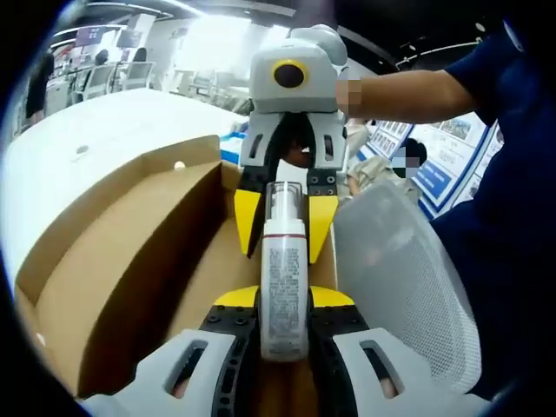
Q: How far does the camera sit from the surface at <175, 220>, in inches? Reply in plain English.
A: From where the picture was taken, the surface at <175, 220> is about 5.6 in away.
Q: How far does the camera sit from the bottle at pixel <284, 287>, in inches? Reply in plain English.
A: From where the picture was taken, the bottle at pixel <284, 287> is about 3.9 in away.
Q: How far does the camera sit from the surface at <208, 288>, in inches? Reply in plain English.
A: From where the picture was taken, the surface at <208, 288> is about 7.0 in away.
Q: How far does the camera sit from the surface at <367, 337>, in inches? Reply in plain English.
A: From where the picture was taken, the surface at <367, 337> is about 2.0 in away.
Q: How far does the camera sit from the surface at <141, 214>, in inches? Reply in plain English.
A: From where the picture was taken, the surface at <141, 214> is about 5.3 in away.
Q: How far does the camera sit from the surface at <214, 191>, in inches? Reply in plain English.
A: From where the picture was taken, the surface at <214, 191> is about 9.0 in away.
